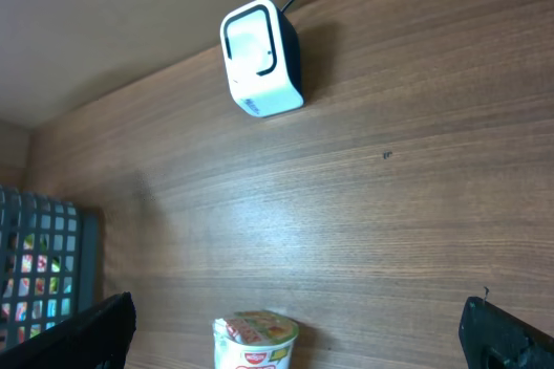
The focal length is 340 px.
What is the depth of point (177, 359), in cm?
49.5
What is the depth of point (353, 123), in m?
0.42
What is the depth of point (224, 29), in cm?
44.2
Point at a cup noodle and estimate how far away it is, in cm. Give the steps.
Location: (254, 334)
Opposite edges: (215, 344), (292, 344)
Apparent size = 292 - 215 = 77 px
True size ~ 8.1 cm
Depth = focal length * true size / apparent size = 340 * 8.1 / 77 = 35.8 cm
